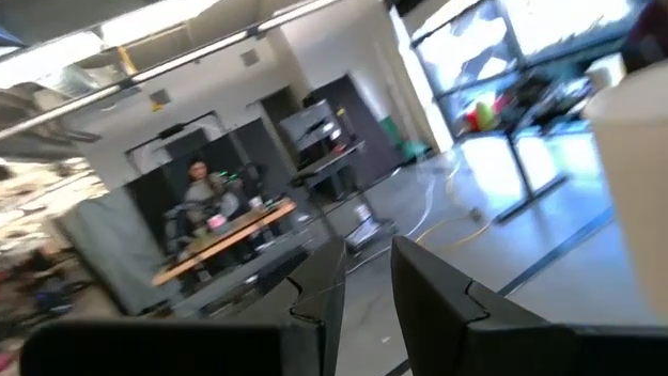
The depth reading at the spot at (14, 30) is 2.38 metres.
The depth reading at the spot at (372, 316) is 2.37 metres.
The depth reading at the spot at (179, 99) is 4.39 metres.
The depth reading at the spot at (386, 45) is 4.97 metres.
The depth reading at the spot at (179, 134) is 3.72 metres.
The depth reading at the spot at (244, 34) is 3.59 metres.
